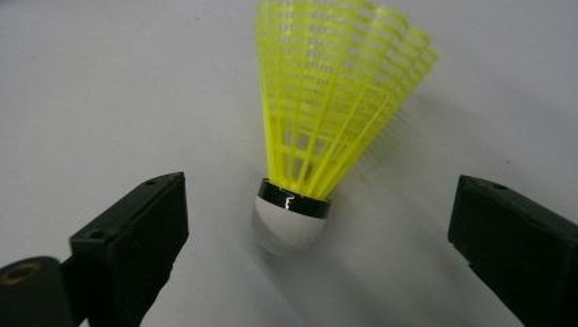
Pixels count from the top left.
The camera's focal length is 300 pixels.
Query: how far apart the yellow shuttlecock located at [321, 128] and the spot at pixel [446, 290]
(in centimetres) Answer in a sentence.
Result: It's about 7.2 centimetres.
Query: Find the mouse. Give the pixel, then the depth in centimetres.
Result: I can't tell, because I don't see any mouse.
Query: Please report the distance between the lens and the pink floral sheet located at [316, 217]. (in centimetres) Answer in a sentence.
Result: I don't see the pink floral sheet anywhere in the frame.
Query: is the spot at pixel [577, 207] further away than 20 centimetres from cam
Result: no
